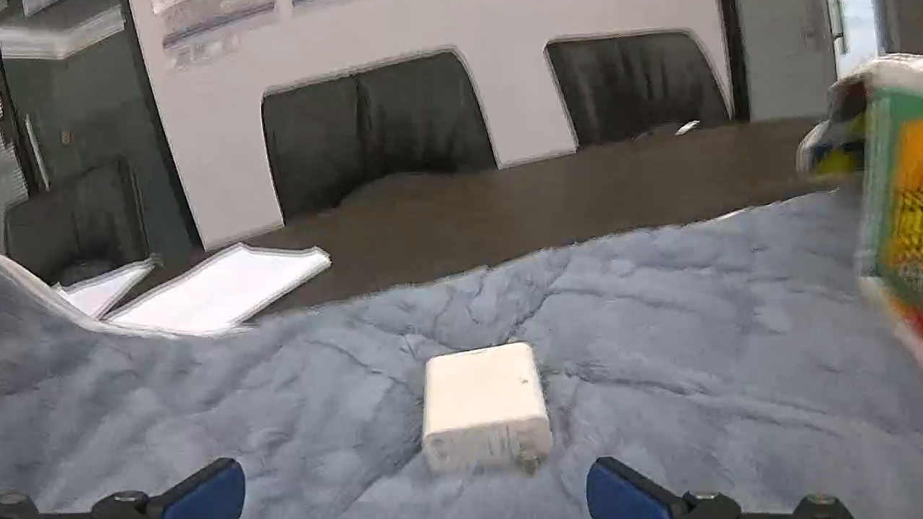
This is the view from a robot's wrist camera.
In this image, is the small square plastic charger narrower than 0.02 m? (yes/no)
no
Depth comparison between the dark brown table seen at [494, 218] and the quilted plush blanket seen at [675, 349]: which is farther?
That's the dark brown table.
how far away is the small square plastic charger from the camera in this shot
Its depth is about 0.213 m.
